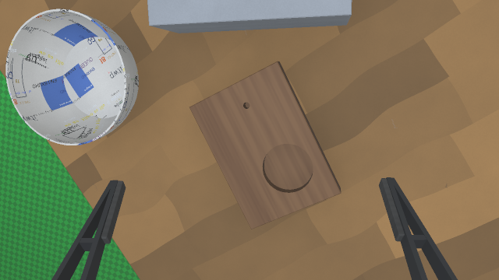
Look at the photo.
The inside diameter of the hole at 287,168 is 3.6 centimeters.
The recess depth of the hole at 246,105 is 0.7 centimeters.
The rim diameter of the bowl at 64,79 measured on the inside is 8.8 centimeters.
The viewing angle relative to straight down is 15°.
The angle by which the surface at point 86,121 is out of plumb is 30°.
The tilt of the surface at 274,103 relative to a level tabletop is 0°.
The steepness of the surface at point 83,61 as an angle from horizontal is 0°.
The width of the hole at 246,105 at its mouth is 0.5 centimeters.
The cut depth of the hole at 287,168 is 0.7 centimeters.
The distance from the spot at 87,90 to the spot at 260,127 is 14.0 centimeters.
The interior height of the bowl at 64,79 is 4.0 centimeters.
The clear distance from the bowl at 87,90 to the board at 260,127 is 3.8 centimeters.
